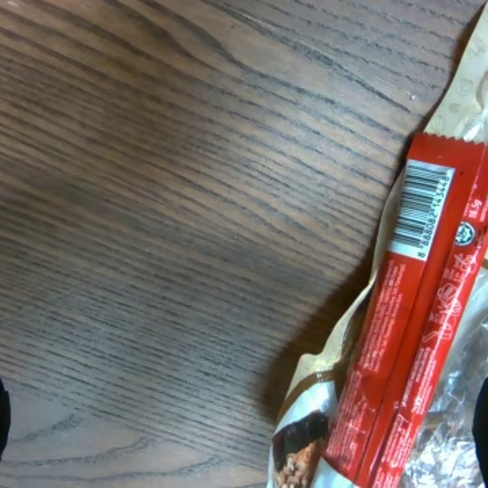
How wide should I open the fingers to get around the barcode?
1.3 centimeters
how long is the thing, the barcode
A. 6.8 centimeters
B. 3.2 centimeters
B.
